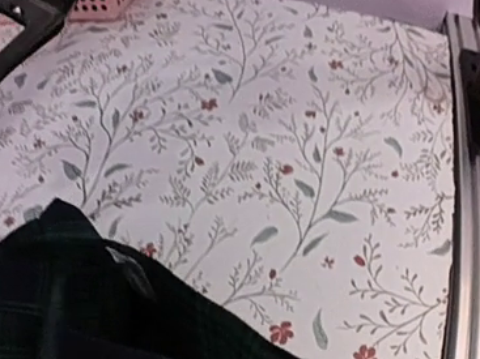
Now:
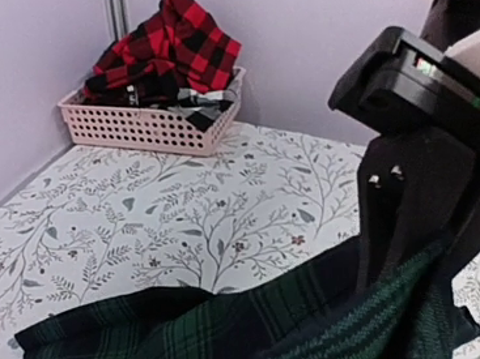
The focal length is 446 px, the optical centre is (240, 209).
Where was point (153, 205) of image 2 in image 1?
[46, 78]
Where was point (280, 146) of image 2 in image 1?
[199, 4]
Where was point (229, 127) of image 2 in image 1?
out of view
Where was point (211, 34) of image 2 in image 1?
out of view
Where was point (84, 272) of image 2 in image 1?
out of view
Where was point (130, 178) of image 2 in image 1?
hidden
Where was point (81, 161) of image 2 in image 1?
out of view
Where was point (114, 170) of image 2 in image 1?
hidden
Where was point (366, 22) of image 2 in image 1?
out of view
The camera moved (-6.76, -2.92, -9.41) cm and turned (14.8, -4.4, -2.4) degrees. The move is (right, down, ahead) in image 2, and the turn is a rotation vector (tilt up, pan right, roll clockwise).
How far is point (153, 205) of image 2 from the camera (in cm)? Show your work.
Match in image 1: (46, 78)
Lens distortion: too large to triangulate
Estimated depth: about 62.5 cm
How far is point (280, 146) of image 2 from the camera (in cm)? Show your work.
Match in image 1: (199, 4)
Lens distortion: too large to triangulate
Estimated depth: about 73.8 cm
